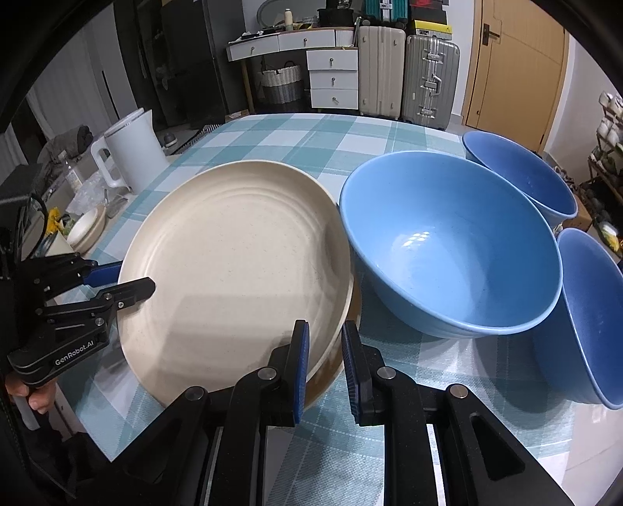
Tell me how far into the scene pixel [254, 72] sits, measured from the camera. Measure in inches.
about 60.7 inches
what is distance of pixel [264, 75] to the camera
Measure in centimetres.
about 146.3 centimetres
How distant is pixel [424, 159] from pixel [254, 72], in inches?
about 88.3 inches
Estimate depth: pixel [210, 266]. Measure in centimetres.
about 18.5 centimetres
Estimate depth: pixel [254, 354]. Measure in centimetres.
about 15.3 centimetres
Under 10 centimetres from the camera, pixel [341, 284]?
no
